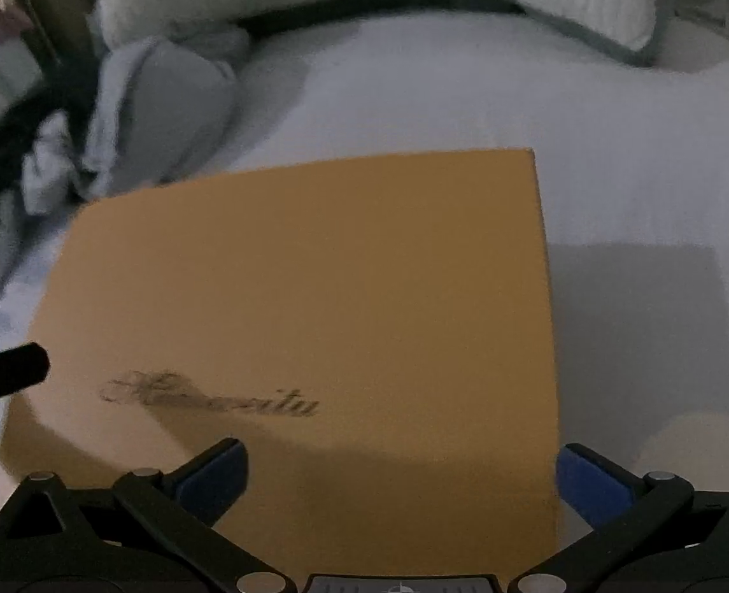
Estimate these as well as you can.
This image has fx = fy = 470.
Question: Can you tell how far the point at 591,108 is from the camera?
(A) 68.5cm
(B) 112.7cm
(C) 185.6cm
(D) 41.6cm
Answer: D

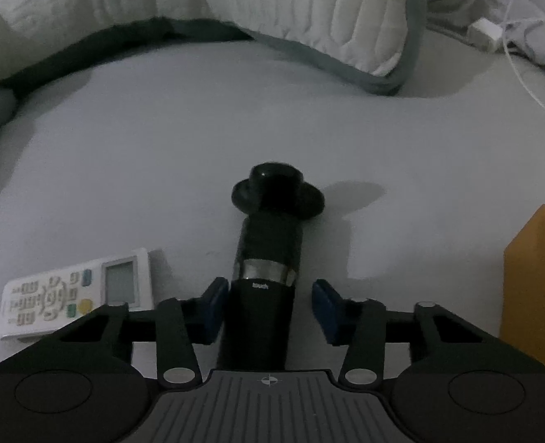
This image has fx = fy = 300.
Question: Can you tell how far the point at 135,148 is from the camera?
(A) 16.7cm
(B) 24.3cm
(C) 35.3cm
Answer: B

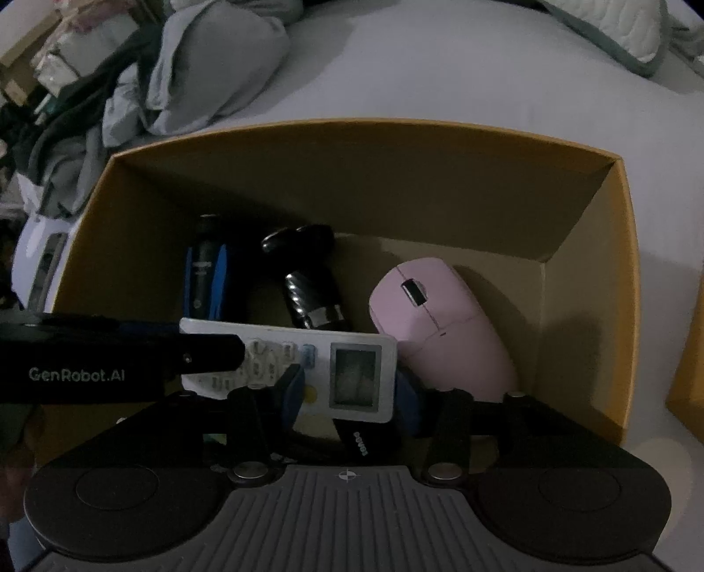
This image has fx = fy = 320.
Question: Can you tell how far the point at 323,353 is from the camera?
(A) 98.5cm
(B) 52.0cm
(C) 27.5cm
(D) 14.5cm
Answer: D

